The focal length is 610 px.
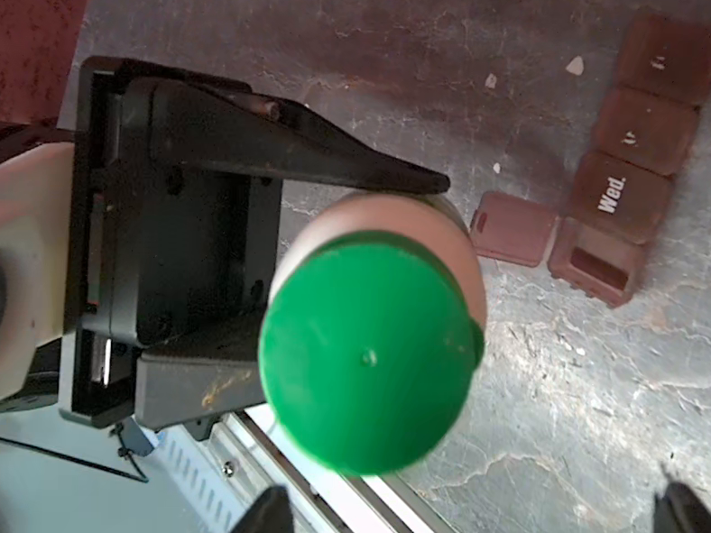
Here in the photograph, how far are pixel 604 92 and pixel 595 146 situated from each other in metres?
0.035

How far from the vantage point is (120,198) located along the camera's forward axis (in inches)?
7.27

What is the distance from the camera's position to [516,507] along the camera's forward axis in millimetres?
312

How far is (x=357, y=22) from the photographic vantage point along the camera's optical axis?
0.373 meters

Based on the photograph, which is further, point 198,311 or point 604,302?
point 604,302

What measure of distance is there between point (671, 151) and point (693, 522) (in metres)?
0.184

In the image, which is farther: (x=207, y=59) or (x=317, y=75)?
(x=207, y=59)

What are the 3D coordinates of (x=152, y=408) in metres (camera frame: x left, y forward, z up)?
(0.054, 0.188, -0.035)

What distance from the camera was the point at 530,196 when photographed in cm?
29.7

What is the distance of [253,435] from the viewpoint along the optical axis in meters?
0.450

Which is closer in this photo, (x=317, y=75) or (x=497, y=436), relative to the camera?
(x=497, y=436)

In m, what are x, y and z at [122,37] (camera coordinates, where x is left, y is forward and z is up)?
(0.203, 0.570, 0.195)

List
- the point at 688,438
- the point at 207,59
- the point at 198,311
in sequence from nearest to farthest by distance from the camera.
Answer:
the point at 198,311, the point at 688,438, the point at 207,59

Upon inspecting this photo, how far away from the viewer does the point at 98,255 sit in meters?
0.191

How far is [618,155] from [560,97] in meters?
0.054

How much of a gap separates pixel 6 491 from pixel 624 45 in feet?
2.397

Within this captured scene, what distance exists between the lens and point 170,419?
0.619 feet

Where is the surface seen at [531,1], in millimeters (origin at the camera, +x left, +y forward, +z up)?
(-90, 289, 127)

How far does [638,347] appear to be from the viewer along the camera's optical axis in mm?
263

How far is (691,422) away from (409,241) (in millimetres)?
195

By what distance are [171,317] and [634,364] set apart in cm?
19.2

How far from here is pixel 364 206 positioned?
0.141 m

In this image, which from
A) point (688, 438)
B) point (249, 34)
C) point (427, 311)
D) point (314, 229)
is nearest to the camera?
point (427, 311)
